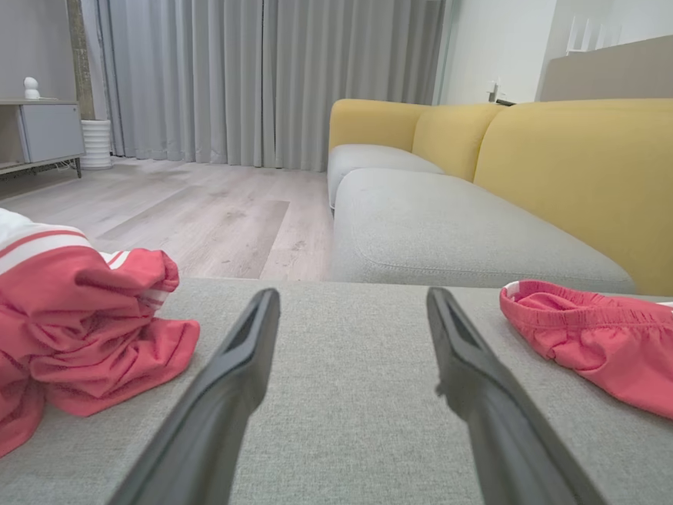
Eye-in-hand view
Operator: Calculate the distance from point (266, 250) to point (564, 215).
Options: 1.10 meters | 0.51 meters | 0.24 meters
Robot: 1.10 meters
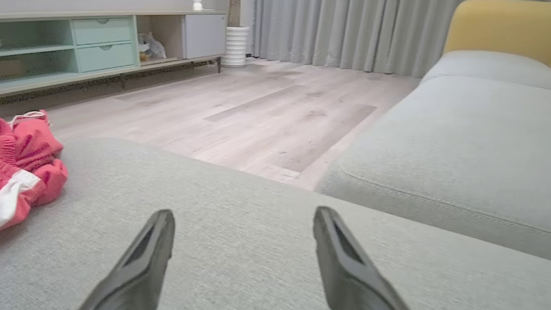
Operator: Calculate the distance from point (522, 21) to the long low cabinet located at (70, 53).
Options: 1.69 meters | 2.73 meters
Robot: 2.73 meters
